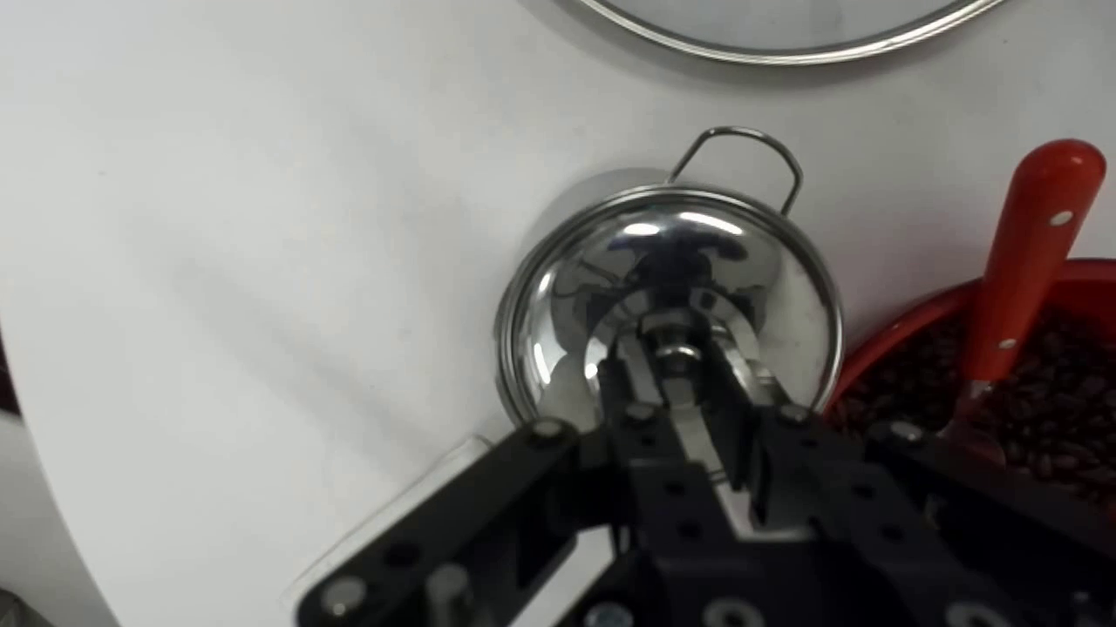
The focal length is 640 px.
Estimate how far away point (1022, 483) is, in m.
0.109
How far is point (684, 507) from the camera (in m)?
0.094
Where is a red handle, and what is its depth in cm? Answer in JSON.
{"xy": [1059, 172], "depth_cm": 14.3}
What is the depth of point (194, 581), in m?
0.308
